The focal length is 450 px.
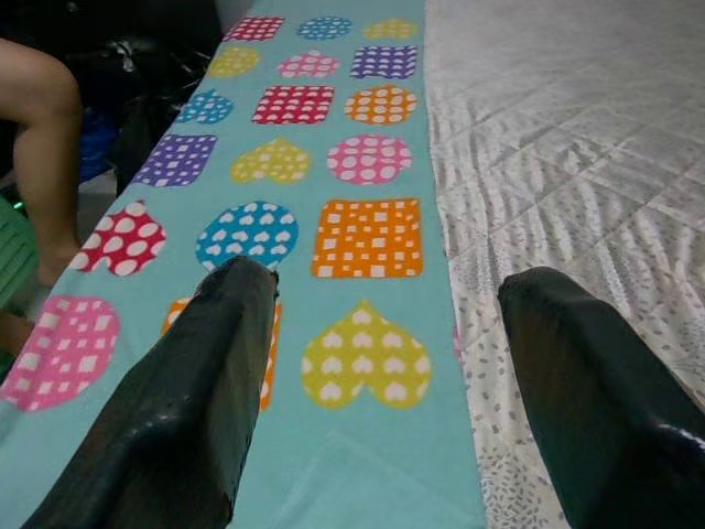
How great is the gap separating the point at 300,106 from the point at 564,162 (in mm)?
445

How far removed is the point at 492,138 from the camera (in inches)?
27.91

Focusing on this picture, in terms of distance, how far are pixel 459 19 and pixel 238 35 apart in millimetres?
508

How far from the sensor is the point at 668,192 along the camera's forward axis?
597 mm

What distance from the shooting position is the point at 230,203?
631 mm

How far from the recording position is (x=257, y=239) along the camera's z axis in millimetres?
579

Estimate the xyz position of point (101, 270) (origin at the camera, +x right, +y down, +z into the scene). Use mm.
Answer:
(-307, 12, 556)

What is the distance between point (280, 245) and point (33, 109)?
63.0 cm

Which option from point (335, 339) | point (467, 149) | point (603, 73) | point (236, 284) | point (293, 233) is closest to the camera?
point (236, 284)

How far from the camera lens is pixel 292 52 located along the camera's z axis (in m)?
0.95

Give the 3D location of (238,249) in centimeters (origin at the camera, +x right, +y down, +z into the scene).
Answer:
(-14.1, -1.4, 56.8)

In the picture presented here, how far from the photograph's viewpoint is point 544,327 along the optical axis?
3.26 inches

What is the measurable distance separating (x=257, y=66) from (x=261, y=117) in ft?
0.65

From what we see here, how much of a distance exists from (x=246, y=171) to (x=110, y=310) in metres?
0.28

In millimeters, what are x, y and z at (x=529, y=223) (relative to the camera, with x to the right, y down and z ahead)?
(229, -48, 576)

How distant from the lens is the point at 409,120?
29.39 inches

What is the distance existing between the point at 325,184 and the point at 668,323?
0.44 metres

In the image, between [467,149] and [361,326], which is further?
[467,149]

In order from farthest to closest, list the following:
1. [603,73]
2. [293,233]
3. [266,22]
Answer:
[266,22] > [603,73] > [293,233]

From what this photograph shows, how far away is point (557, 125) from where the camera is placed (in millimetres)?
721

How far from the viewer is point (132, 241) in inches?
23.10

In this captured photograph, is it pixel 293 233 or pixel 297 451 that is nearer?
pixel 297 451
